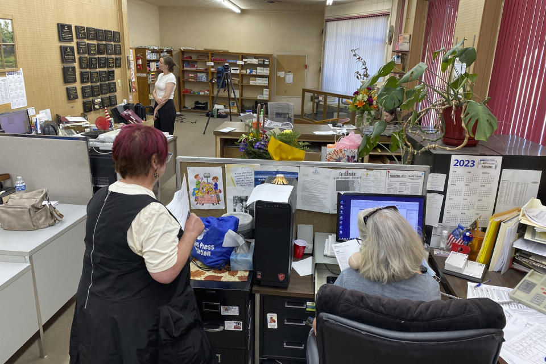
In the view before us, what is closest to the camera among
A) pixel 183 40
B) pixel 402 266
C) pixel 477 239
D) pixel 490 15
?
pixel 402 266

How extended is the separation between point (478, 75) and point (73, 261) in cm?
365

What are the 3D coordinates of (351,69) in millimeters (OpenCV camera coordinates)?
(1718, -2449, 8164)

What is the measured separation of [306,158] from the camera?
3732 mm

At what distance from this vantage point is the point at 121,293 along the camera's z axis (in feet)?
4.35

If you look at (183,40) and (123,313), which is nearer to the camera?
(123,313)

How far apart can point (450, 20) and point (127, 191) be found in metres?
4.80

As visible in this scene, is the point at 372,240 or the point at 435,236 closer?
the point at 372,240

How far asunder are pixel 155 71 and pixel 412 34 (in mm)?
6657

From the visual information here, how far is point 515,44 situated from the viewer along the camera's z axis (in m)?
3.05

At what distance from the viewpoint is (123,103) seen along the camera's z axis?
5.57m

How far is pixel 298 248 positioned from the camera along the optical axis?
6.52 feet

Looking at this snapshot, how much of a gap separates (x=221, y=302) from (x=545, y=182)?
182cm

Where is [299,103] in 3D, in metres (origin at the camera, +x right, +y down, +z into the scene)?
(0.74, -2.21, 10.50)

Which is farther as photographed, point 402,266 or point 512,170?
point 512,170

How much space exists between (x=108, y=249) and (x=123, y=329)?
29cm

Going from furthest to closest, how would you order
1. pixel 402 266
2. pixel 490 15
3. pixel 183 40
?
pixel 183 40, pixel 490 15, pixel 402 266

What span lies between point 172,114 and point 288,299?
4.43 meters

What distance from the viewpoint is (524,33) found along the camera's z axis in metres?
2.93

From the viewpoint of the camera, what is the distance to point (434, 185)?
2.08 metres

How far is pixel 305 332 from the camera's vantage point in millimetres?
1878

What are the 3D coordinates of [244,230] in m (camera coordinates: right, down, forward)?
(-0.15, 0.26, 2.01)

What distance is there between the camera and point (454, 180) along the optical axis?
6.77 ft
